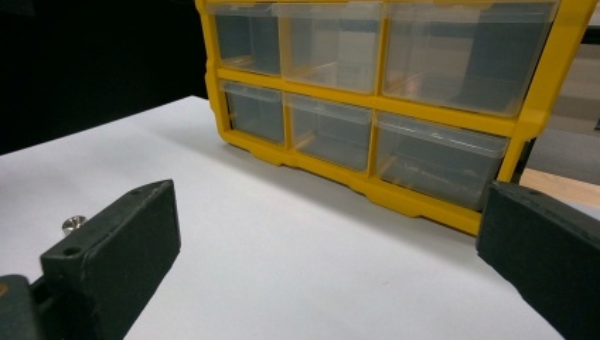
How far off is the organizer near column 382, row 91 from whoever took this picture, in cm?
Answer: 29.8 centimeters
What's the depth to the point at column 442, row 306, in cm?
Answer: 23.5 centimeters
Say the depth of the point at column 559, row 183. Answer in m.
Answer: 0.369 meters
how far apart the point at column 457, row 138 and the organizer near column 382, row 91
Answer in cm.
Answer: 8.1 centimeters
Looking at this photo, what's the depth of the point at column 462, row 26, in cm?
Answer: 23.7 centimeters
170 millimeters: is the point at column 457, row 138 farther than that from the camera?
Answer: Yes
